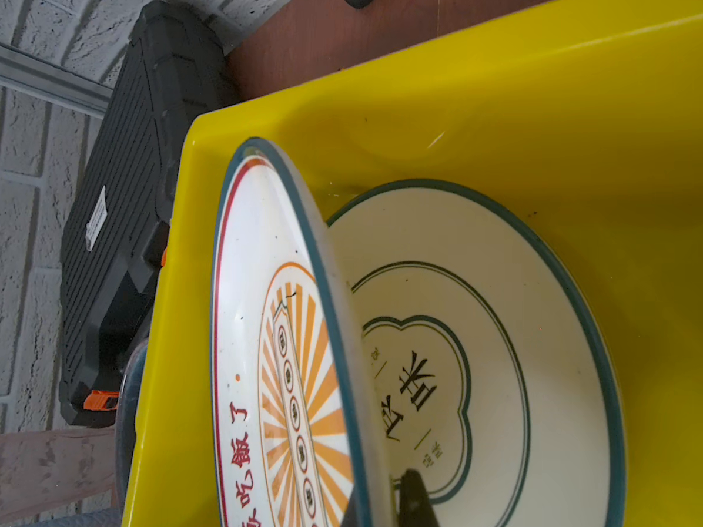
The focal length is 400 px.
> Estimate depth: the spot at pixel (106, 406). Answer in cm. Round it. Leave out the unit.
45
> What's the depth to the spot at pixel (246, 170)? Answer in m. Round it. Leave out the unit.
0.16
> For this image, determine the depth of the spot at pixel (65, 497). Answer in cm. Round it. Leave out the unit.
46
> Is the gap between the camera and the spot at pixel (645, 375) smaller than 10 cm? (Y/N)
N.
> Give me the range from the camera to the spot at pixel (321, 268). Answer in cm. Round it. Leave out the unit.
8
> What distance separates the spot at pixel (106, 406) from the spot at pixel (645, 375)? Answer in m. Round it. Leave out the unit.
0.50
